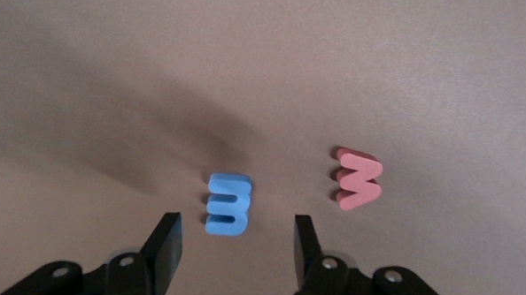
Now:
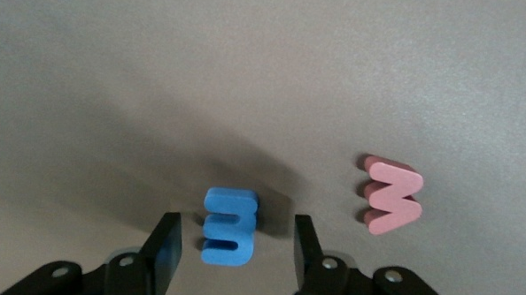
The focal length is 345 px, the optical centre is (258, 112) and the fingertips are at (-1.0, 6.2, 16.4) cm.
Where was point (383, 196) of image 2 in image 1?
[351, 180]
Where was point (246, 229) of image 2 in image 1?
[242, 206]
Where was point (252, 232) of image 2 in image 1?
[247, 209]
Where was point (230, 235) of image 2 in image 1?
[229, 211]
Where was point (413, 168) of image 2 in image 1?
[376, 157]
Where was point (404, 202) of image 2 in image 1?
[367, 185]
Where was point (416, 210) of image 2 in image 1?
[377, 191]
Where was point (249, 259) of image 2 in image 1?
[244, 230]
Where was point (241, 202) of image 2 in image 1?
[238, 185]
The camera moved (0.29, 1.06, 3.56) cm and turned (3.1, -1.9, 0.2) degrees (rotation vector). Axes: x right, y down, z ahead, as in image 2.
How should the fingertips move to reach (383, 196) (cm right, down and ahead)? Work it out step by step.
In image 1: (351, 180)
Lens distortion: small
With the camera's turn undone = (351, 180) rotated by (-3.1, 1.9, -0.2) degrees = (365, 200)
Shift in x = 365 - 383 = -18 px
Pixels from centre = 365 - 258 = 107 px
Depth = (focal length * move right - pixels from centre * move ahead) / shift = (345 * 0.29 - 107 * 3.56) / (-18) = (100.05 - 380.92) / (-18) = -280.87 / (-18) = 15.6 cm
Right of the camera = (x - centre x) * depth / focal length = (383 - 258) * 15.6 / 345 = 5.7 cm
Down from the camera = (y - centre y) * depth / focal length = (196 - 112) * 15.6 / 345 = 3.8 cm
From the fingertips = (right, down, depth) - fingertips = (5.7, 3.8, 15.6) - (-1.0, 6.2, 16.4) = (6.7, -2.4, -0.8) cm
If I closed now, would that point be between the fingertips? no
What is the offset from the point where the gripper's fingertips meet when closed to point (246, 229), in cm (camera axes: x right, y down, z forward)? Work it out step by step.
In image 1: (242, 206)
Lens distortion: small
With the camera's turn undone = (242, 206) rotated by (-3.1, 1.9, -0.2) degrees = (254, 226)
Shift in x = 254 - 246 = 8 px, too small to triangulate
Estimated depth ~ 15.5 cm
Right of the camera = (x - centre x) * depth / focal length = (246 - 258) * 15.5 / 345 = -0.5 cm
Down from the camera = (y - centre y) * depth / focal length = (229 - 112) * 15.5 / 345 = 5.3 cm
From the fingertips = (right, down, depth) - fingertips = (-0.5, 5.3, 15.5) - (-1.0, 6.2, 16.4) = (0.5, -0.9, -0.9) cm
If I closed now, would that point be between the fingertips? yes
